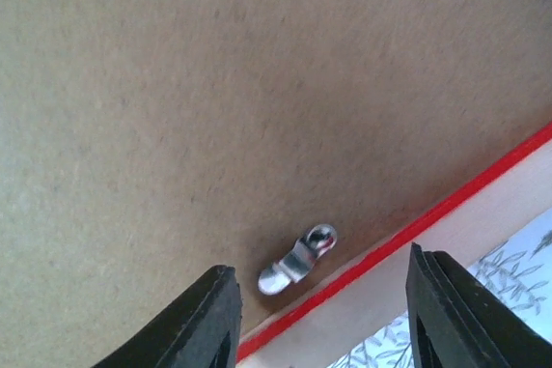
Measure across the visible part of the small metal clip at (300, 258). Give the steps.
Real size ≈ 2.6 cm
Opposite edges: (262, 292), (334, 229)
Apparent size = √((334 − 262)² + (292 − 229)²) = 96 px
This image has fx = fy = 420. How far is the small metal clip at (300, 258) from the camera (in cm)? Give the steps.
Depth = focal length × real size / apparent size = 420 × 2.6 / 96 = 11.4 cm
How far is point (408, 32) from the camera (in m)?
0.109
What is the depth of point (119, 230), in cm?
10.9
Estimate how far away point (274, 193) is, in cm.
11.3
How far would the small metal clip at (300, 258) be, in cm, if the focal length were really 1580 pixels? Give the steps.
Depth = focal length × real size / apparent size = 1580 × 2.6 / 96 = 42.8 cm
